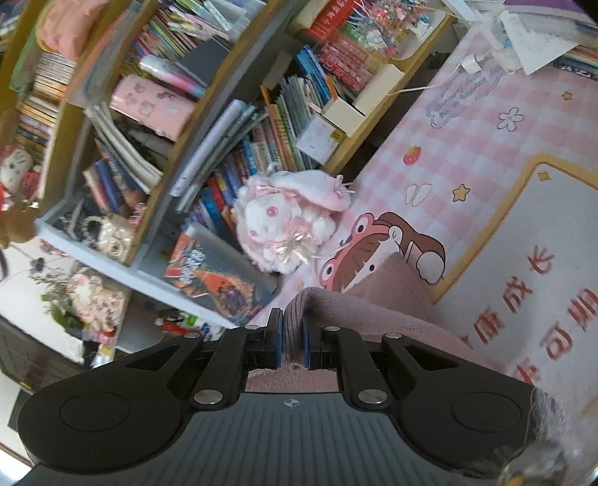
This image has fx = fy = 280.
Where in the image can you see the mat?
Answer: (467, 123)
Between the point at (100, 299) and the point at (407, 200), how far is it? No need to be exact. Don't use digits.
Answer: seventy-five centimetres
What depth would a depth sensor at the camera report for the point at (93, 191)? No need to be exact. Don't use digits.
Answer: fifty-two centimetres
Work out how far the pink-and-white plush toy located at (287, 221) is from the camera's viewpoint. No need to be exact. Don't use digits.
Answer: forty-eight centimetres
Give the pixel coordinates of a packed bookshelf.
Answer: (157, 157)
